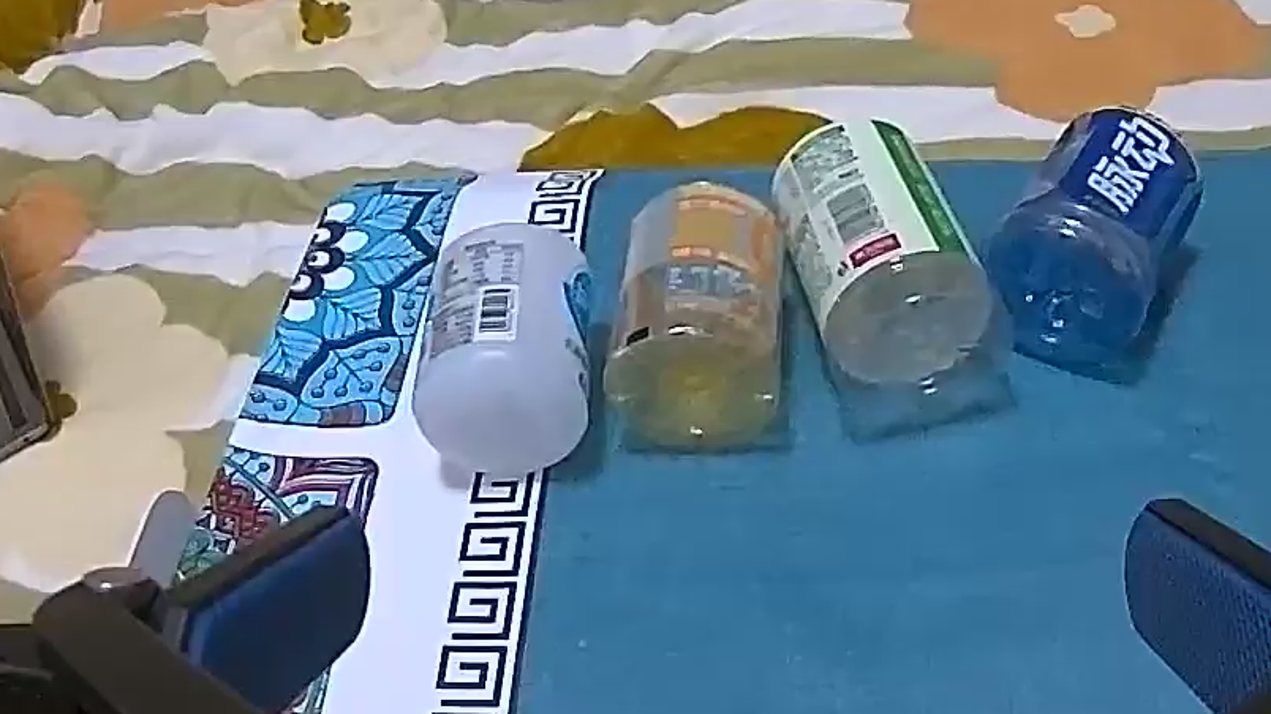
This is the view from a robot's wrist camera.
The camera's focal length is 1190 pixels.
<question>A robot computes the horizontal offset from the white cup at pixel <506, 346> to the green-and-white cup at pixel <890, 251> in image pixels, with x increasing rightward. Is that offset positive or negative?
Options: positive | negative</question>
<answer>positive</answer>
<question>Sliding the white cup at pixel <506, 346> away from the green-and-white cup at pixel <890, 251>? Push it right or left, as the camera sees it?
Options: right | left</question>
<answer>left</answer>
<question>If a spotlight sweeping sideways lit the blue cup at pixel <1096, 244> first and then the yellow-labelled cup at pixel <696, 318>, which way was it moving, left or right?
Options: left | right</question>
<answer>left</answer>
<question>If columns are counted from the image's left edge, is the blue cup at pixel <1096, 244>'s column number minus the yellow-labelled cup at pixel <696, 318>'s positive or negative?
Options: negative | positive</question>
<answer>positive</answer>
